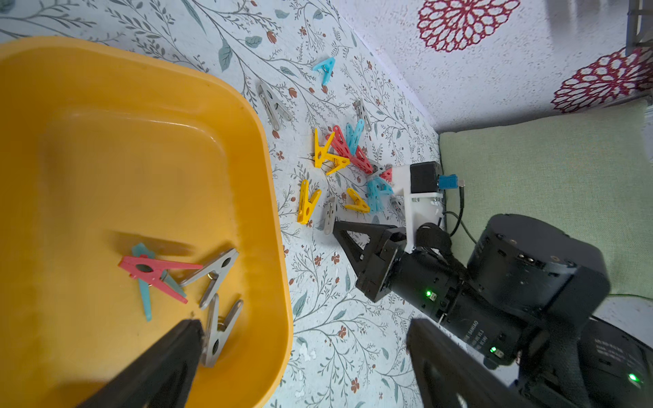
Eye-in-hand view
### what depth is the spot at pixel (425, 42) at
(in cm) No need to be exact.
51

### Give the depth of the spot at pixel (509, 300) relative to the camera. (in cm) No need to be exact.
17

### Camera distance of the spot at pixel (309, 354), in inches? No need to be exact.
11

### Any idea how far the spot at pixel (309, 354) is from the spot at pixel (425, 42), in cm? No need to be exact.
62

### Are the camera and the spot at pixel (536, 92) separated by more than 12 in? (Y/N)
Y

